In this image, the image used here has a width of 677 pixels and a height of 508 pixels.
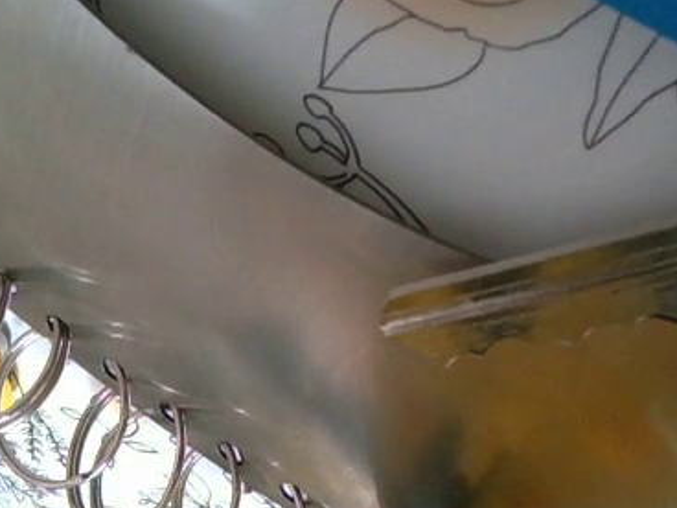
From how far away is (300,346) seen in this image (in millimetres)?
81

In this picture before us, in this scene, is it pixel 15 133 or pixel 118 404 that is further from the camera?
pixel 118 404

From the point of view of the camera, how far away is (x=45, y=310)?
0.327 feet

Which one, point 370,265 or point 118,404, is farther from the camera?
point 118,404

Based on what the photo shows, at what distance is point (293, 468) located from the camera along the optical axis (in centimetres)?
9.6

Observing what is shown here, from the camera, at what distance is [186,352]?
0.297ft

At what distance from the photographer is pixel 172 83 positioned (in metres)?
0.073

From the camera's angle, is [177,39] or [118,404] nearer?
[177,39]

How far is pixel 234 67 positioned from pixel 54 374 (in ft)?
0.184

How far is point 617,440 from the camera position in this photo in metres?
0.071

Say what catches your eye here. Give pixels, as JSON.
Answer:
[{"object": "keyring", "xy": [114, 372]}]

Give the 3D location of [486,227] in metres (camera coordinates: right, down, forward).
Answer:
(0.014, -0.002, 0.069)

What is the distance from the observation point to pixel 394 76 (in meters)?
0.065

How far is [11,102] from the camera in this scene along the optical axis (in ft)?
0.266

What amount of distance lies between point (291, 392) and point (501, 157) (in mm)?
39

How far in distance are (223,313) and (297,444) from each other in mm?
21

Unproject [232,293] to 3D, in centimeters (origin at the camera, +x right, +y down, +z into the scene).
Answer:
(-1.2, 0.5, 8.2)

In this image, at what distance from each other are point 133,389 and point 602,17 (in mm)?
78
